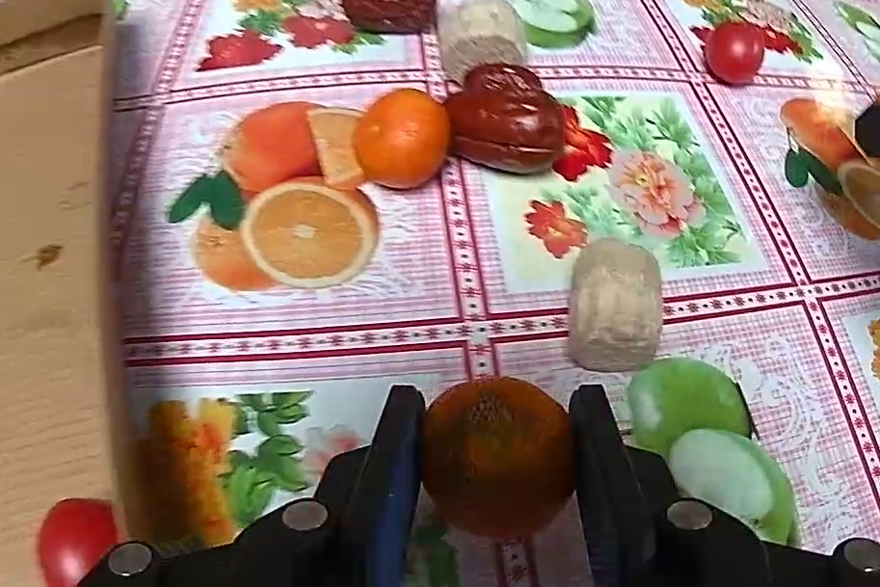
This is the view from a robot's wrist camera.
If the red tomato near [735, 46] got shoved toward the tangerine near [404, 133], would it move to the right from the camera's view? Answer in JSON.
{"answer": "no"}
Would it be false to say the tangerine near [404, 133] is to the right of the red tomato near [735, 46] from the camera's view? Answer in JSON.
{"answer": "yes"}
